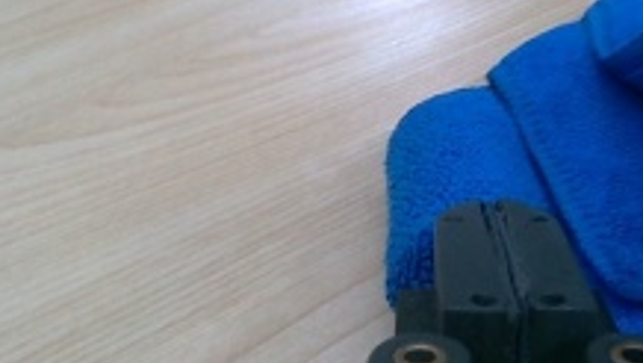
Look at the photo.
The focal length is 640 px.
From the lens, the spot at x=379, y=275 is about 15.9 centimetres away.
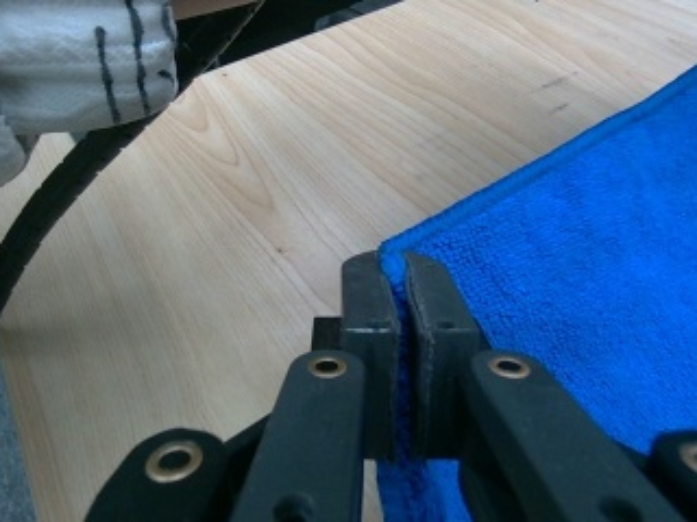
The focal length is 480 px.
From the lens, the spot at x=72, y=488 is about 15.4 centimetres away.
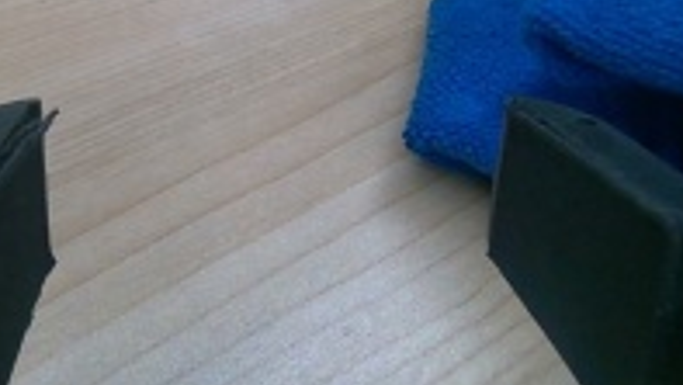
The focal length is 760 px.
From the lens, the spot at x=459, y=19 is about 19.0 centimetres away.
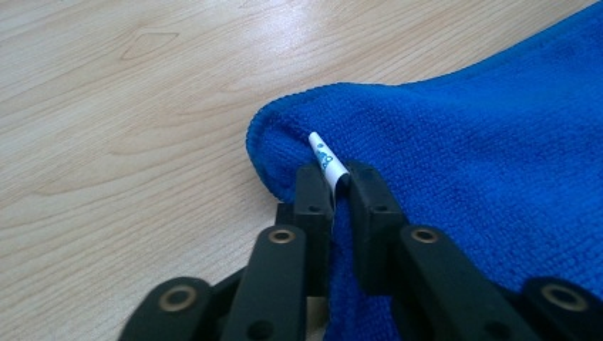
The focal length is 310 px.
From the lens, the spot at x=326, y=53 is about 15.4 centimetres away.
